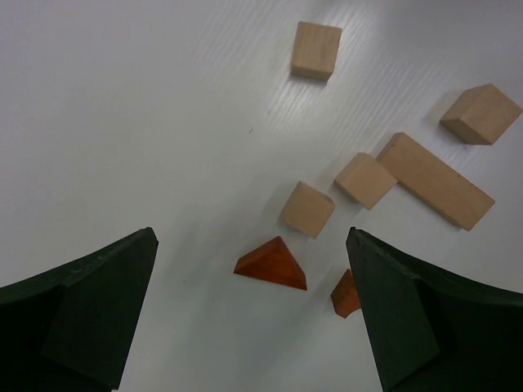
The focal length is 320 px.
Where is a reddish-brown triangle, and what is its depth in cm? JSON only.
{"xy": [272, 263], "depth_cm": 24.3}
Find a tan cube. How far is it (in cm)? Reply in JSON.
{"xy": [308, 209], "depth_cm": 23.2}
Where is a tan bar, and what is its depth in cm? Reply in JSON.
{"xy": [435, 180], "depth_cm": 23.6}
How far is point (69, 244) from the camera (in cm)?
28.2
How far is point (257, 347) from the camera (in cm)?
28.7
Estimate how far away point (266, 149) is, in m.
0.26
